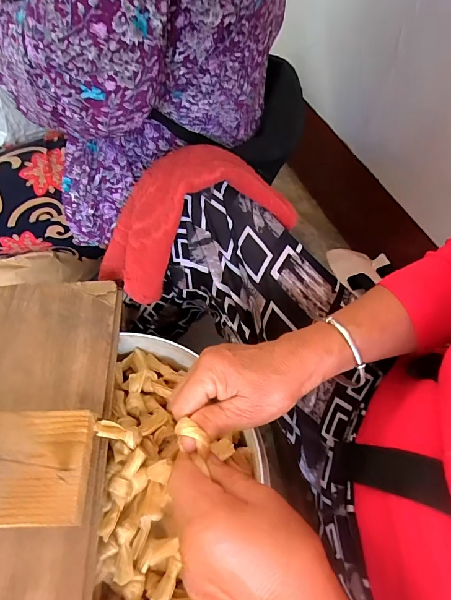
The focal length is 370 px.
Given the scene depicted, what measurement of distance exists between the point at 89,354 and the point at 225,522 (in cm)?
23.1

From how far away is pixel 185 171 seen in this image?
360 millimetres

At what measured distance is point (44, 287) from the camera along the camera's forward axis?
0.432m

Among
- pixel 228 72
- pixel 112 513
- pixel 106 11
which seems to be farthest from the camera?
pixel 228 72

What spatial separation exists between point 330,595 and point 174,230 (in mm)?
312

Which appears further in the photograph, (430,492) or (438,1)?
(438,1)

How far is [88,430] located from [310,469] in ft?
0.732

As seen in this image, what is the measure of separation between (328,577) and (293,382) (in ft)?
0.395

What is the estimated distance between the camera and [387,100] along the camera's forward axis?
3.511 ft

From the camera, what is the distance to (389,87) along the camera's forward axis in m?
1.013

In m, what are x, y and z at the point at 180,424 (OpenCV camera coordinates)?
(-0.033, 0.093, 0.275)

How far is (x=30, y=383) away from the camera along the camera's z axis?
1.215ft

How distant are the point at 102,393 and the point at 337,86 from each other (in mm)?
1087

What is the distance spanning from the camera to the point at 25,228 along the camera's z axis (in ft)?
1.539

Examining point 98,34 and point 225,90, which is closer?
point 98,34

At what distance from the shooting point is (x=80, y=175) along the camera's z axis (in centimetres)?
46.4

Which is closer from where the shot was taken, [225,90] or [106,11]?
[106,11]

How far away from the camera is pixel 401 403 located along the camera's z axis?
323 millimetres

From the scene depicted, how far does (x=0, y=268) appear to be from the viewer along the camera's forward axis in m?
0.675

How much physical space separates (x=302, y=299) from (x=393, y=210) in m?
0.480

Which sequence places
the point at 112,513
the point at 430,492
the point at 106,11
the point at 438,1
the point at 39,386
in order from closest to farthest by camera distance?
the point at 430,492 → the point at 106,11 → the point at 112,513 → the point at 39,386 → the point at 438,1

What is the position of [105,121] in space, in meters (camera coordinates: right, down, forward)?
(-0.112, -0.166, 0.344)

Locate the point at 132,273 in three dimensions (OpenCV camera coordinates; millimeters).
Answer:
(-102, -30, 405)
